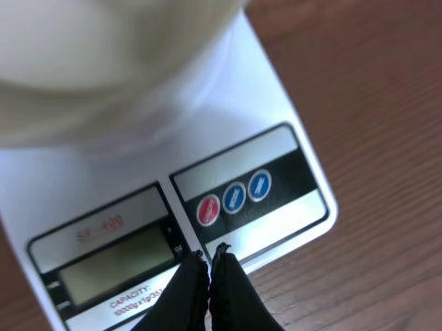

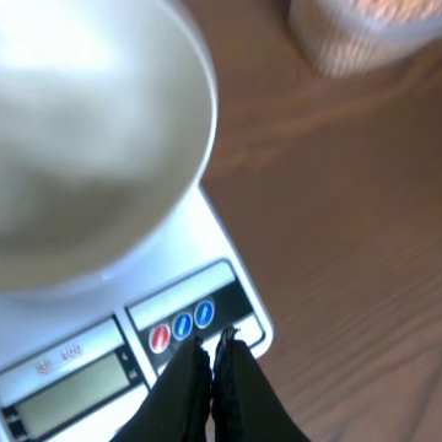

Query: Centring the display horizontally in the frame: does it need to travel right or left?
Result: right
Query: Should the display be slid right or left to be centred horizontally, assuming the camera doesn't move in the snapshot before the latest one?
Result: right
